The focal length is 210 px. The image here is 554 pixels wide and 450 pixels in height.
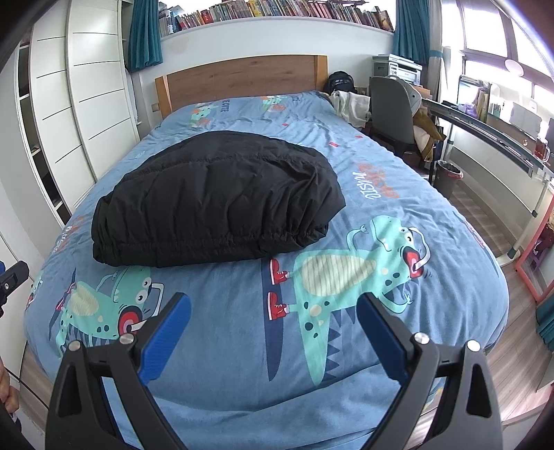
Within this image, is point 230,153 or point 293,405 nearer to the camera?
point 293,405

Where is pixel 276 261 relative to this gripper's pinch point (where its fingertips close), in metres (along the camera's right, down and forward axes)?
(0.002, 0.014, 0.247)

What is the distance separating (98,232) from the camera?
0.329 meters

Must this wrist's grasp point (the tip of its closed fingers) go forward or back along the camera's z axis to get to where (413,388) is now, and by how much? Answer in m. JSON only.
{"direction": "back", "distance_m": 0.088}

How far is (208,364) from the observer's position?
26.0cm

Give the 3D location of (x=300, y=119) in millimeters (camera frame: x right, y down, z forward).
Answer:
(164, -708, 1185)

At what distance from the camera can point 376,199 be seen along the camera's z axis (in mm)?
500

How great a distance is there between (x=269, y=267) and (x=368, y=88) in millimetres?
2165

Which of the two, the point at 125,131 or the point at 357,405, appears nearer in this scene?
the point at 357,405

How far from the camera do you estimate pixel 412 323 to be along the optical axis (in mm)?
269

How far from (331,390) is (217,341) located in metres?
0.182

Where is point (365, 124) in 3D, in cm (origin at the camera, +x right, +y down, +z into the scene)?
(75.0, -89.1, 145.7)

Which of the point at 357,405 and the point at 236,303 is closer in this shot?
the point at 357,405

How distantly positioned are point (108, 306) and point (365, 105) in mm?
1933

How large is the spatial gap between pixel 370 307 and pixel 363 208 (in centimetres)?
41.6

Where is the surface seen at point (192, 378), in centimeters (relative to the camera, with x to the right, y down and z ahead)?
(-12.2, 21.7, 24.6)

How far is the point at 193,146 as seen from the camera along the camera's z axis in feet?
1.427

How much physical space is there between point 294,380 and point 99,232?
44.7 centimetres

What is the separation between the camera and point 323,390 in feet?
0.726

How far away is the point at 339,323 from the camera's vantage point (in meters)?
0.289

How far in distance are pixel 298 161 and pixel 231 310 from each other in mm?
297

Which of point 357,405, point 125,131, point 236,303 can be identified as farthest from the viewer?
point 125,131

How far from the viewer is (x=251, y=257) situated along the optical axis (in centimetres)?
35.8

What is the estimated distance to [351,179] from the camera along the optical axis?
57.7 centimetres

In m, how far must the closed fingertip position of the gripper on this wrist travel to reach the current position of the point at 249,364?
0.204

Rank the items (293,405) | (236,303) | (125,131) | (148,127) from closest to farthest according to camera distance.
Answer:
(293,405) → (236,303) → (125,131) → (148,127)

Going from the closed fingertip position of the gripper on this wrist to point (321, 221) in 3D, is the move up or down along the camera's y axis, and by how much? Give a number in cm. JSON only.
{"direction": "up", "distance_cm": 5.5}
